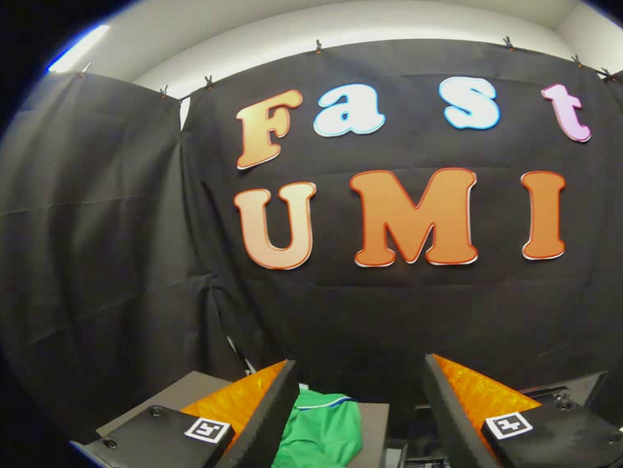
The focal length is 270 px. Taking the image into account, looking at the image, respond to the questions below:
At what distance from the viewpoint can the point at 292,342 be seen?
0.995 meters

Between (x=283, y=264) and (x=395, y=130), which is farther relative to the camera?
(x=283, y=264)

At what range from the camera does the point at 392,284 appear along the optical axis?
31.55 inches

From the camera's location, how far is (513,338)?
0.632 meters

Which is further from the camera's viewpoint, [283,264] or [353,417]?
[283,264]

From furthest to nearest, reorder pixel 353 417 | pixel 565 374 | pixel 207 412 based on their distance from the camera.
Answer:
pixel 565 374 → pixel 353 417 → pixel 207 412

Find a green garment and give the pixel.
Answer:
(316, 461)

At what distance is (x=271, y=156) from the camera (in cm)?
94.2

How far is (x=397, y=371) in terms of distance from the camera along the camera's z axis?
80.9 centimetres

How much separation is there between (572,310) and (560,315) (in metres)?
0.058

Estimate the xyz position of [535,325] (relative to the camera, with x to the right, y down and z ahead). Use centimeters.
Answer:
(73.3, 34.1, 60.0)

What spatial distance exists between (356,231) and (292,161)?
0.370 metres

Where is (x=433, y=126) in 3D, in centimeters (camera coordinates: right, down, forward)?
(37.6, -41.7, 73.6)

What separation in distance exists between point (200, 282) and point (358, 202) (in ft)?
2.300

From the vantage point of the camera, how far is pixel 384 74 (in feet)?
2.635

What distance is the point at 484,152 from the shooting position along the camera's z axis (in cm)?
67.3

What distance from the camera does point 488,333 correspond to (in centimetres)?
67.0

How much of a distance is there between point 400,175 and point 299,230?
39.5 centimetres
